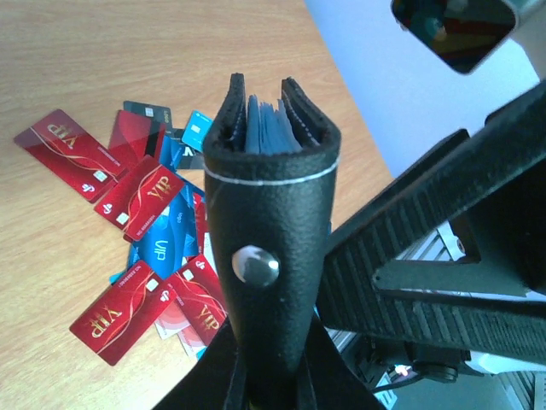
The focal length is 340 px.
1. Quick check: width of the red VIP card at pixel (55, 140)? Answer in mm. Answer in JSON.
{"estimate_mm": 53}
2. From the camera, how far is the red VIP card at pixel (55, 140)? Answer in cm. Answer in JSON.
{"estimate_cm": 32.4}
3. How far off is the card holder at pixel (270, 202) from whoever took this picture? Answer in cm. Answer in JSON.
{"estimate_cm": 4.7}
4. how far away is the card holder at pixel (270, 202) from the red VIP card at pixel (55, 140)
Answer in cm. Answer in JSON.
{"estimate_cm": 35.3}
